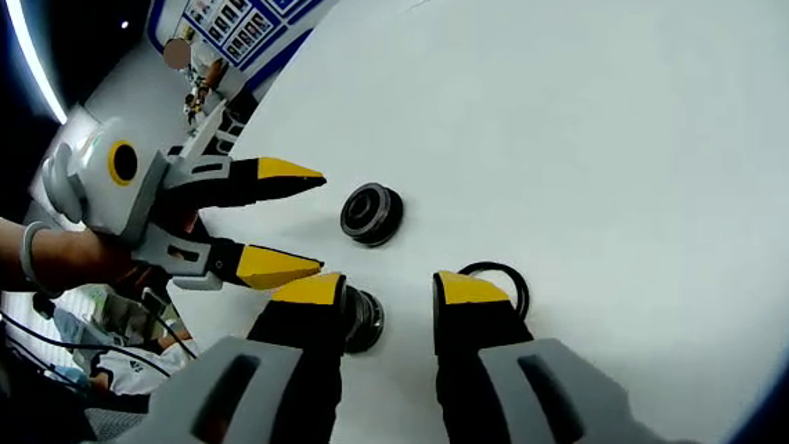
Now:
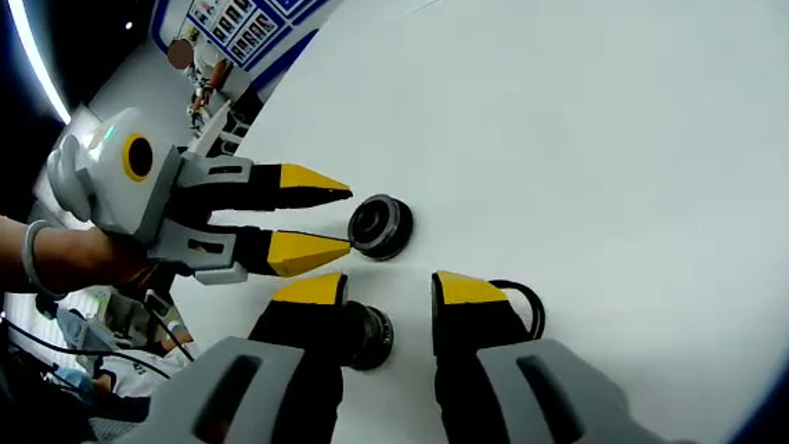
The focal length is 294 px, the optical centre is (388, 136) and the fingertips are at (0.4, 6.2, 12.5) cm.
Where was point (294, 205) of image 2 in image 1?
[274, 196]
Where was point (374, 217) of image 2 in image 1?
[365, 204]
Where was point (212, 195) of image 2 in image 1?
[196, 193]
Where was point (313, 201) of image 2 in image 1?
[291, 190]
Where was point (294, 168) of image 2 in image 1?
[271, 160]
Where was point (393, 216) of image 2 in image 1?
[384, 203]
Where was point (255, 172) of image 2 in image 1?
[234, 167]
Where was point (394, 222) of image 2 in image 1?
[384, 209]
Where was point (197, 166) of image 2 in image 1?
[180, 169]
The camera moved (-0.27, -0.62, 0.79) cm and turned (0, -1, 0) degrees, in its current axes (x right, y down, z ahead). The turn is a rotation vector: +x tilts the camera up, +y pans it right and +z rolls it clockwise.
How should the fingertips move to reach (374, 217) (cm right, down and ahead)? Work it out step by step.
Match in image 1: (365, 204)
Lens distortion: too large to triangulate
Depth by eye: about 18.1 cm
Right of the camera: about -0.9 cm
Down from the camera: about 5.2 cm
Offset = (right, down, depth) - fingertips = (-0.9, 5.2, 18.1) - (0.4, 6.2, 12.5) = (-1.3, -1.0, 5.6) cm
Between the fingers? no
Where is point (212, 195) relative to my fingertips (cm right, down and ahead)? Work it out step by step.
Match in image 1: (196, 193)
Lens distortion: too large to triangulate
Depth by eye: about 17.4 cm
Right of the camera: about -12.2 cm
Down from the camera: about 4.1 cm
Offset = (right, down, depth) - fingertips = (-12.2, 4.1, 17.4) - (0.4, 6.2, 12.5) = (-12.6, -2.1, 4.9) cm
Between the fingers? no
